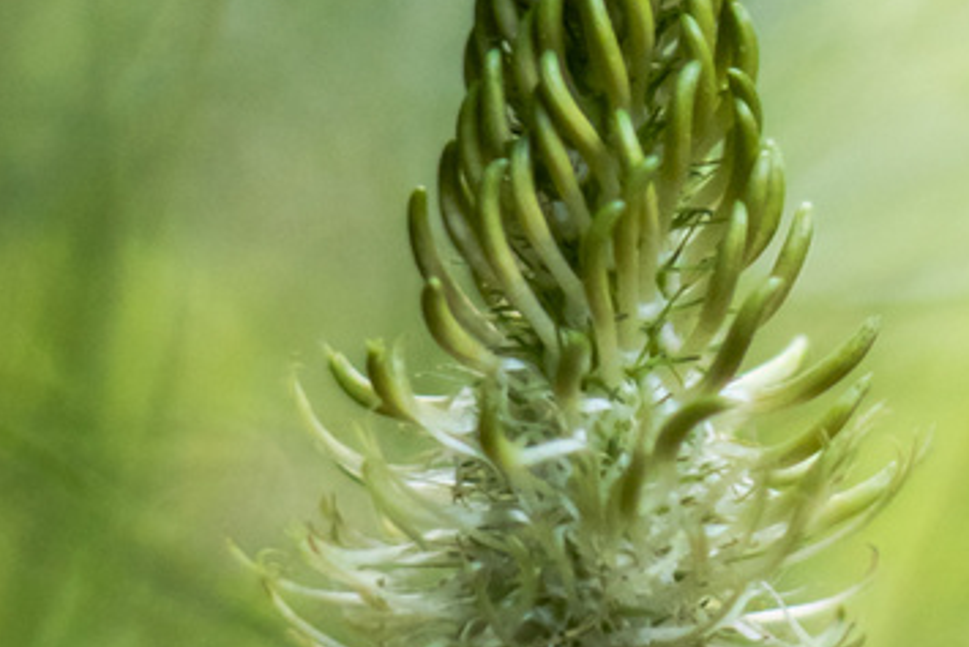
The camera depth at the spiked rampion flower at (599, 315) is 0.143 meters.
Going straight from the white florets at (585, 571) to the spiked rampion flower at (599, 315) covers 0.014 meters.
